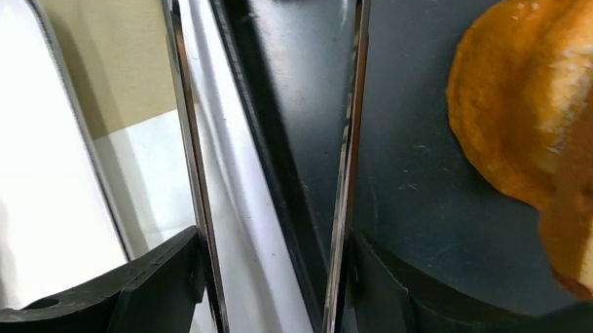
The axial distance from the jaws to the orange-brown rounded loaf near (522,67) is 4.2 cm.
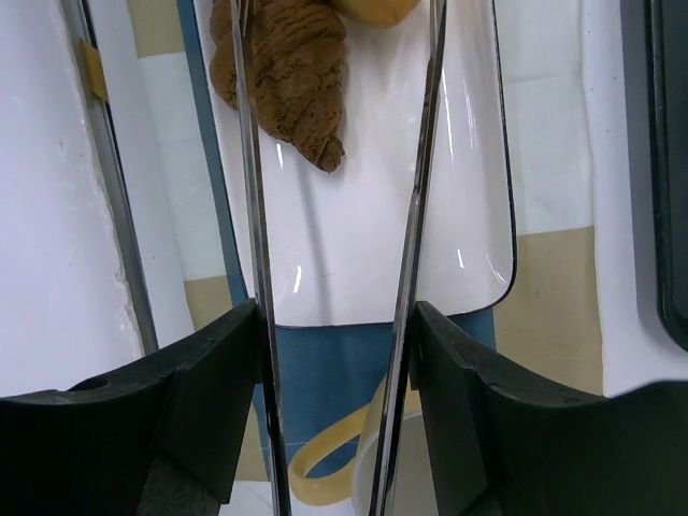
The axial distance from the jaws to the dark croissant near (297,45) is 11.8 cm.
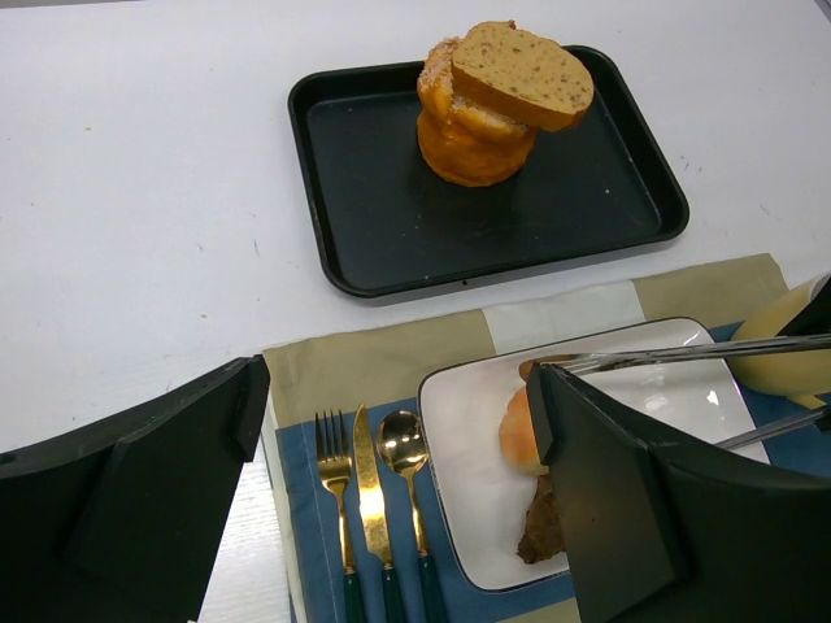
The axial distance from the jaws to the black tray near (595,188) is 33.0 cm.
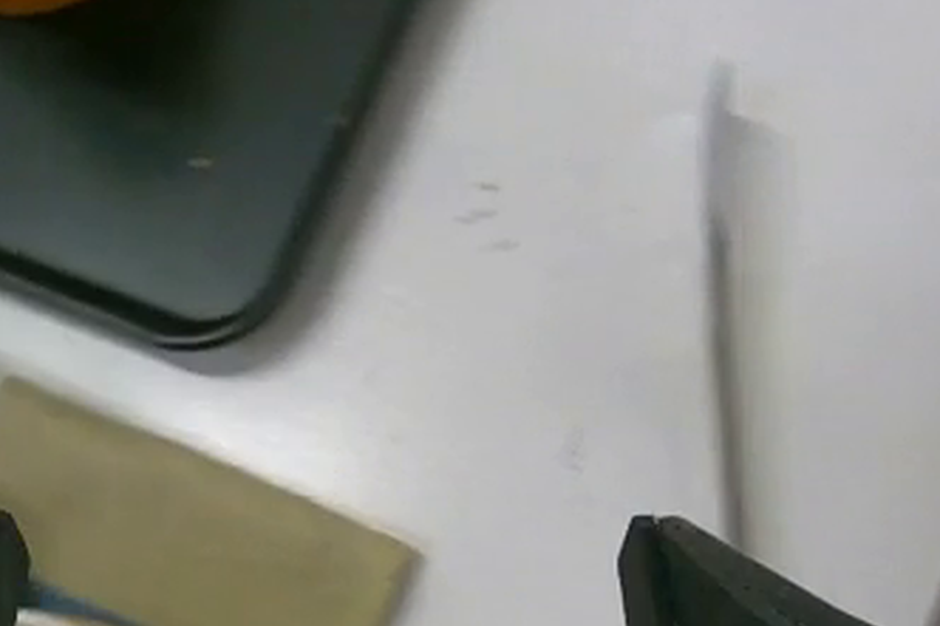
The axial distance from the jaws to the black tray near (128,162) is 24.1 cm.
